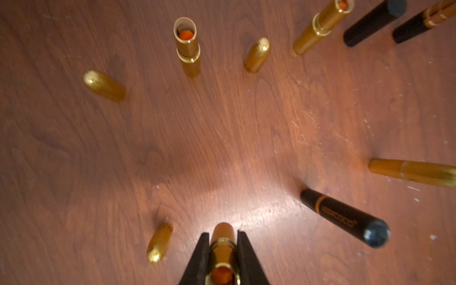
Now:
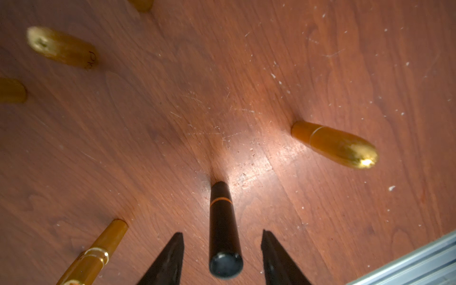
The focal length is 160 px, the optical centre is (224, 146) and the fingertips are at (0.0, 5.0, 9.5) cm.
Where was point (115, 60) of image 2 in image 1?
[270, 74]
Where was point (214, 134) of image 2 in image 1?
[316, 148]
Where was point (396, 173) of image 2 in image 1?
[437, 224]
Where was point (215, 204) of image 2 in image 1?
[325, 199]
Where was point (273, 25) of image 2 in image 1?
[371, 90]
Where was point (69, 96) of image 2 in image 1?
[227, 85]
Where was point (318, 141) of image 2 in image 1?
[412, 169]
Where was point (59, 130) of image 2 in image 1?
[207, 105]
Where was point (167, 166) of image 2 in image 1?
[274, 162]
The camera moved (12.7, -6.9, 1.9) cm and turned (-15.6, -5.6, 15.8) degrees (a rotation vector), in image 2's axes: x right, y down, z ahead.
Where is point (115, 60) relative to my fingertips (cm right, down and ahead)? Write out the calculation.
Same point in image 1: (270, 74)
Lens distortion: small
With the camera's turn undone = (270, 74) rotated by (15.6, 5.6, -15.8) degrees = (265, -6)
Disparity in x = 265 - 115 = 150 px
Pixels from centre = 265 - 224 = 41 px
Depth = (focal length * move right - pixels from centre * move ahead) / disparity = (160 * 12.7 - 41 * 1.9) / 150 = (2032 - 77.9) / 150 = 1954.1 / 150 = 13.0 cm
Right of the camera: about -8.9 cm
Down from the camera: about -6.6 cm
Offset = (right, down, depth) - fingertips = (-8.9, -6.6, 13.0) - (0.0, 5.0, 9.5) = (-8.9, -11.6, 3.5) cm
Between the fingers? no
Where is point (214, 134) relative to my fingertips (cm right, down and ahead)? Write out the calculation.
Same point in image 1: (316, 148)
Lens distortion: small
With the camera's turn undone = (316, 148) rotated by (15.6, 5.6, -15.8) degrees = (335, 71)
Disparity in x = 335 - 214 = 121 px
Pixels from centre = 335 - 224 = 111 px
Depth = (focal length * move right - pixels from centre * move ahead) / disparity = (160 * 12.7 - 111 * 1.9) / 121 = (2032 - 210.9) / 121 = 1821.1 / 121 = 15.1 cm
Right of the camera = (x - centre x) * depth / focal length = (214 - 224) * 15.1 / 160 = -0.9 cm
Down from the camera = (y - centre y) * depth / focal length = (134 - 146) * 15.1 / 160 = -1.1 cm
Offset = (right, down, depth) - fingertips = (-0.9, -1.1, 15.1) - (0.0, 5.0, 9.5) = (-0.9, -6.1, 5.6) cm
Between the fingers? no
